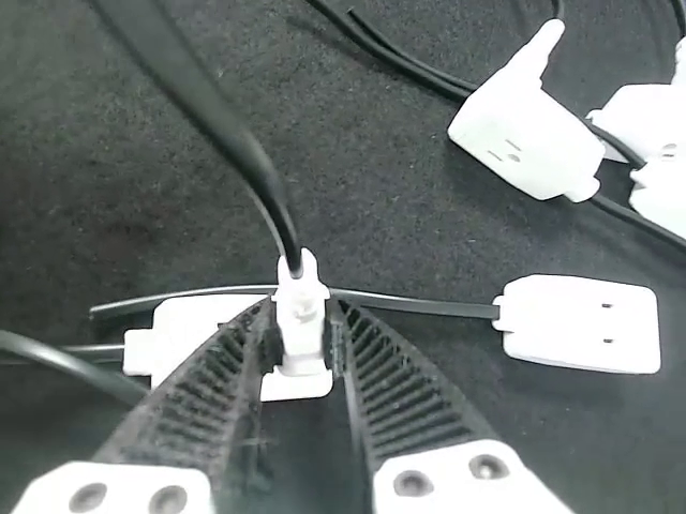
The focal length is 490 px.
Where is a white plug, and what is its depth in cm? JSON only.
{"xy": [510, 123], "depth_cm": 17.1}
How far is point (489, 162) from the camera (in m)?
0.188
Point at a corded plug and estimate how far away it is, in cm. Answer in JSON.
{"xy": [644, 115], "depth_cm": 18.9}
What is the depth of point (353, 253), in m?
0.170
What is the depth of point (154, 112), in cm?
16.6
